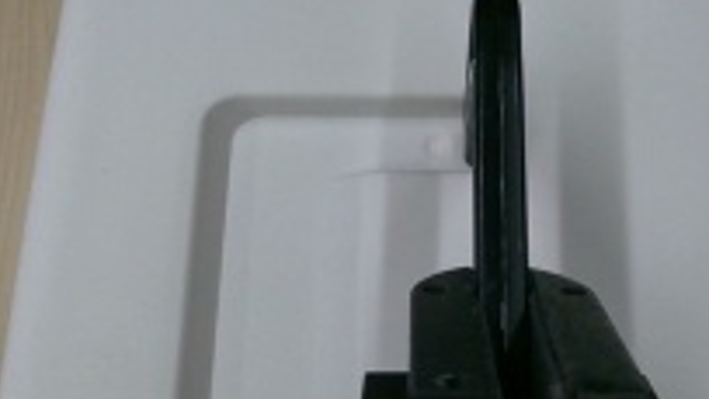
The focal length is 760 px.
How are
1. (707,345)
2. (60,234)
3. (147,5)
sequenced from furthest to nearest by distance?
(147,5) > (60,234) > (707,345)

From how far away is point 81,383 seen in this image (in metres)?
0.13

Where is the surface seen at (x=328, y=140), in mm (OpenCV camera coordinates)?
(-5, -11, 153)

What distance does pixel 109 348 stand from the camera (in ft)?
0.43

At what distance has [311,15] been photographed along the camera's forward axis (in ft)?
0.54

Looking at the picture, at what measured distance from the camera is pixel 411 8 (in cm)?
16.1

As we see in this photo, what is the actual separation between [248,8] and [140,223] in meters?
0.05

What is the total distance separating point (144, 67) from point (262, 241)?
4.7 centimetres

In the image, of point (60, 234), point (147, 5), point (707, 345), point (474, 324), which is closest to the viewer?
point (474, 324)

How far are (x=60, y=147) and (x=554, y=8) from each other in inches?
4.02

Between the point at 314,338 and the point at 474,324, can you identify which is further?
the point at 314,338

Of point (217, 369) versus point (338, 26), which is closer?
point (217, 369)

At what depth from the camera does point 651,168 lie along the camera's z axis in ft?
0.45

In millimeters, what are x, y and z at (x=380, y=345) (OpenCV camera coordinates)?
(4, 24, 125)

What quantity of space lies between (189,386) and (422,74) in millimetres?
74

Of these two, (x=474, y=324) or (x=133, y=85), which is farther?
(x=133, y=85)

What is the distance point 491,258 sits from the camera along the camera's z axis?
0.09 metres

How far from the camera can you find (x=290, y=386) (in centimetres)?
13.0

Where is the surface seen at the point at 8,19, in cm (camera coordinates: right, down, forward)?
(-16.0, -8.3, 37.6)

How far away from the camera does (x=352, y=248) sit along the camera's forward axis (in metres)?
0.14

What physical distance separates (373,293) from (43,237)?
0.06m

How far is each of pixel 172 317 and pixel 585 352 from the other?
0.261 ft

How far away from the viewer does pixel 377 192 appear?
0.14m
